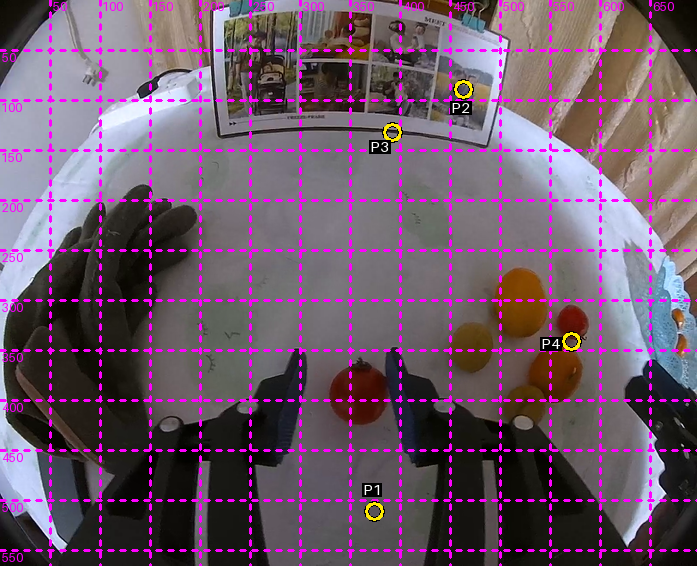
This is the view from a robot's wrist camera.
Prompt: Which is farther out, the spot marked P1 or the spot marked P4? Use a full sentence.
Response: Of the spot marked P1 and the spot marked P4, the more remote from the camera is the spot marked P4.

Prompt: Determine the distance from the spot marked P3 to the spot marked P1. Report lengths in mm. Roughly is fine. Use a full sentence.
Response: In the real scene, the spot marked P3 and the spot marked P1 are separated by 309 mm, point to point.

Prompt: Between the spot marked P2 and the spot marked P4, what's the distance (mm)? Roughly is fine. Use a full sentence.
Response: The vector from the spot marked P2 to the spot marked P4 has a length of 258 mm.

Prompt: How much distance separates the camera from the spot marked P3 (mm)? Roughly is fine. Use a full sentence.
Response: The depth at the spot marked P3 is 238 mm.

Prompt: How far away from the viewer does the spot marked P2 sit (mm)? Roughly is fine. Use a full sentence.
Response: In camera coordinates, the spot marked P2 has a depth of 200 mm.

